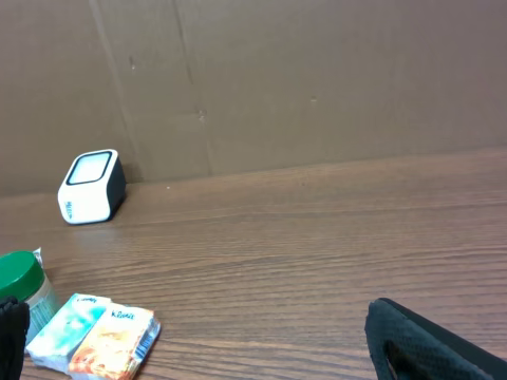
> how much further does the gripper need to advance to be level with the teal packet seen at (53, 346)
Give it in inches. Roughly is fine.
Approx. 6 in
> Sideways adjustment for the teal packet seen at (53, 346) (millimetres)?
Left: 138 mm
